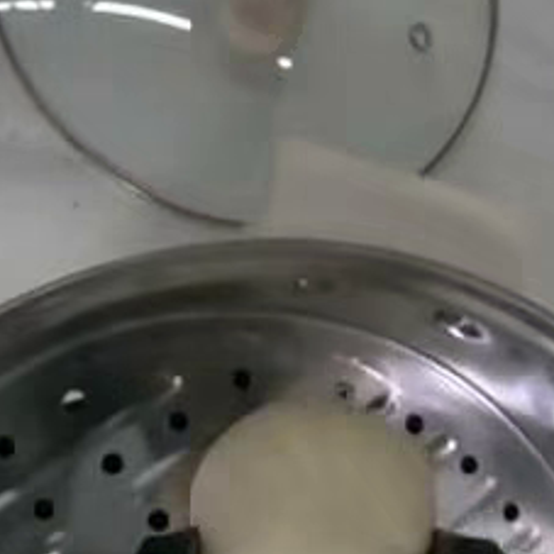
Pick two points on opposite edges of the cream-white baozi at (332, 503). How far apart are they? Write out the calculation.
Real span ≈ 6.9 cm
Endpoints: (191, 503), (433, 503)
Apparent span = 433 - 191 = 242 px
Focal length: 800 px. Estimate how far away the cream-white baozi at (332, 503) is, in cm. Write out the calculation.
Distance = focal length × real span / apparent span = 800 × 6.9 / 242 = 22.8 cm
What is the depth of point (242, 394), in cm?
26.6
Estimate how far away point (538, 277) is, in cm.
45.1
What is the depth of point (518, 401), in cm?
24.0
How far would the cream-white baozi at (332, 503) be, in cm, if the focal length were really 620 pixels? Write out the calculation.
Distance = focal length × real span / apparent span = 620 × 6.9 / 242 = 17.7 cm
